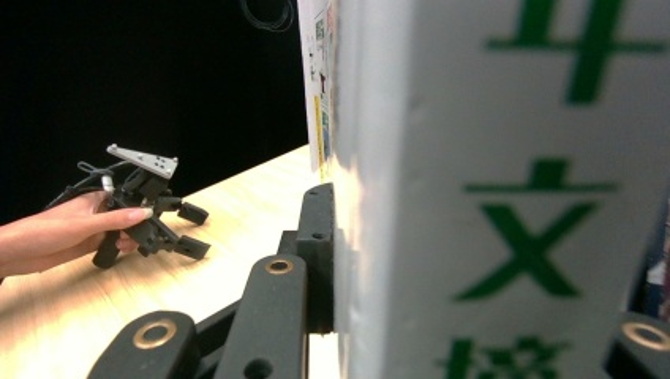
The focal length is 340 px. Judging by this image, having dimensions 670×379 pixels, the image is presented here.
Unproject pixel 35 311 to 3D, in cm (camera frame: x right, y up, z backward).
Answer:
(-34.7, -14.3, -39.7)

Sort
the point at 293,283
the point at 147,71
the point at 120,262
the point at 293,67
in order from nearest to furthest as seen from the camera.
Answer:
the point at 293,283 < the point at 120,262 < the point at 147,71 < the point at 293,67

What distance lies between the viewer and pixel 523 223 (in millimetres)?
44

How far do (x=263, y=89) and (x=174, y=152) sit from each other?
51.5 centimetres

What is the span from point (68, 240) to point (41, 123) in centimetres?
104.0

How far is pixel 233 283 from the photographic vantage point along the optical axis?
40.0cm

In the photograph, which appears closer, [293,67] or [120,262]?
[120,262]

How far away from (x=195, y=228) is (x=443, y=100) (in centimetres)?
53.2

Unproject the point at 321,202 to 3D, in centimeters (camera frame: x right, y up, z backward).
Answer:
(-0.4, -0.5, -11.6)

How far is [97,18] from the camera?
3.693 feet

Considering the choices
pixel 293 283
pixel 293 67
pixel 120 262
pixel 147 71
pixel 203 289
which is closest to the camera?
pixel 293 283

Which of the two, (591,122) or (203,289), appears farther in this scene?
(203,289)

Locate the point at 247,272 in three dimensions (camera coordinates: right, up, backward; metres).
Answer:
(-0.104, -0.100, -0.414)

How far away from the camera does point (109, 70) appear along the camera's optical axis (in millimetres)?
1205

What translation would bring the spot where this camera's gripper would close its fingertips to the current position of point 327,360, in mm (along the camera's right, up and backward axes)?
(-14, -142, -183)

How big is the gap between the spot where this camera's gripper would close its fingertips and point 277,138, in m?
1.809

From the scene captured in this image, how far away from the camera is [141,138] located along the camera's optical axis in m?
1.372

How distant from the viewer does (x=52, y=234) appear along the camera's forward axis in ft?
1.212

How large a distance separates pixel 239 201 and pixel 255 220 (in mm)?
77

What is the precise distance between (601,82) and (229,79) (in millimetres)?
1663

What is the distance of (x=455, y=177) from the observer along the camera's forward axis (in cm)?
4.3

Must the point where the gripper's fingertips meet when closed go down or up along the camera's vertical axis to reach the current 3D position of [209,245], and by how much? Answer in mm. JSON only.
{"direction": "down", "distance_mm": 66}

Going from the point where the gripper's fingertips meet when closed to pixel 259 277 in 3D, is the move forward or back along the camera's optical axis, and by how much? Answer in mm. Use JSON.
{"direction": "back", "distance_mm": 33}

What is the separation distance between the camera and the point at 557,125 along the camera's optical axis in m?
0.040

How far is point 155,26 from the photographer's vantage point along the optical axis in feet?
4.121

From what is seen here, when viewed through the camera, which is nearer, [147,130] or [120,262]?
[120,262]

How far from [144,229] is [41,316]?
0.490ft
